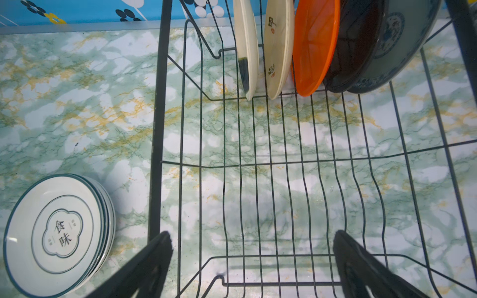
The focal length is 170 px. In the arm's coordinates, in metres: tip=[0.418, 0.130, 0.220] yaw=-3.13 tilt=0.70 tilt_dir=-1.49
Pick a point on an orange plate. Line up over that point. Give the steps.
Orange plate: pixel (315, 46)
Going straight down, the gripper lands at: (255, 206)
Offset right in the image ≈ 0.086 m
Offset up in the image ≈ 0.208 m
Image right, in the arm's axes = (cos(yaw), sin(yaw)) = (cos(-3.13), sin(-3.13)) = (-1.000, -0.012)
Image up, in the arm's axes = (-sin(yaw), cos(yaw)) = (0.012, -1.000)
Move = offset right × image right + offset up × image up = 0.086 × (-1.000, -0.012) + 0.208 × (0.012, -1.000) = (-0.084, -0.209) m
Target = tip + move = (0.418, 0.130) + (-0.084, -0.209) = (0.334, -0.079) m
Length of the move = √((-0.084)² + (-0.209)²) = 0.225 m
Lined up before the move (within 0.02 m)? 0.225 ≥ 0.02, so no
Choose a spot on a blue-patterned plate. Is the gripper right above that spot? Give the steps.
Blue-patterned plate: pixel (397, 46)
Going straight down, the gripper lands at: (255, 206)
Offset right in the image ≈ 0.179 m
Offset up in the image ≈ 0.189 m
Image right, in the arm's axes = (cos(yaw), sin(yaw)) = (cos(-3.13), sin(-3.13)) = (-1.000, -0.012)
Image up, in the arm's axes = (-sin(yaw), cos(yaw)) = (0.012, -1.000)
Move = offset right × image right + offset up × image up = 0.179 × (-1.000, -0.012) + 0.189 × (0.012, -1.000) = (-0.177, -0.191) m
Target = tip + move = (0.418, 0.130) + (-0.177, -0.191) = (0.241, -0.061) m
Length of the move = √((-0.177)² + (-0.191)²) = 0.260 m
Lined up (within 0.02 m)? 0.260 ≥ 0.02, so no
